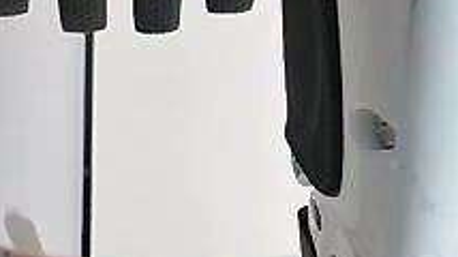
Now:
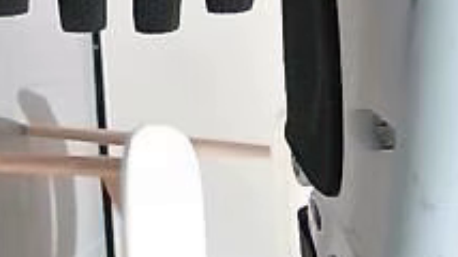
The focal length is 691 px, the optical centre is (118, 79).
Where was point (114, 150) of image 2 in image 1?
out of view
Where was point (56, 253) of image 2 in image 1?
out of view
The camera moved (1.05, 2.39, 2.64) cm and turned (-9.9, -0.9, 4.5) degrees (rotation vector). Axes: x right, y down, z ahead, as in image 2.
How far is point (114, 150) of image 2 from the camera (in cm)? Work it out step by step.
Match in image 1: out of view, so can't triangulate
Estimated depth ≈ 146.4 cm
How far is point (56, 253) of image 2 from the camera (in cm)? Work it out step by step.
Match in image 1: out of view, so can't triangulate
Estimated depth ≈ 142.0 cm
